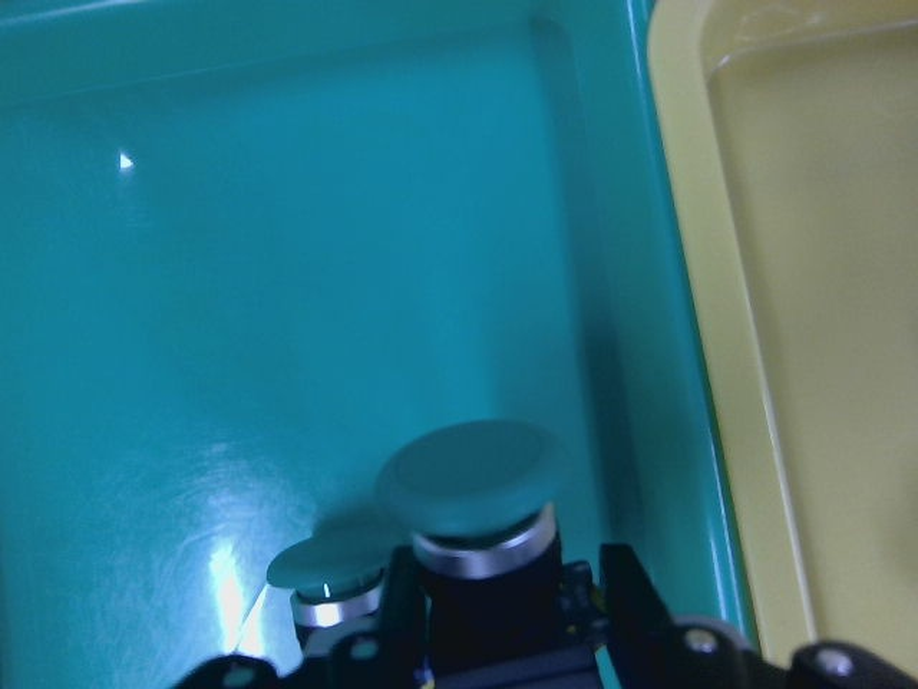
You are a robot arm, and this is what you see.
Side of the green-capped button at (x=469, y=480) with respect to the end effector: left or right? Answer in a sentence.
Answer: Relative to my fingers, the green-capped button at (x=469, y=480) is on my left.
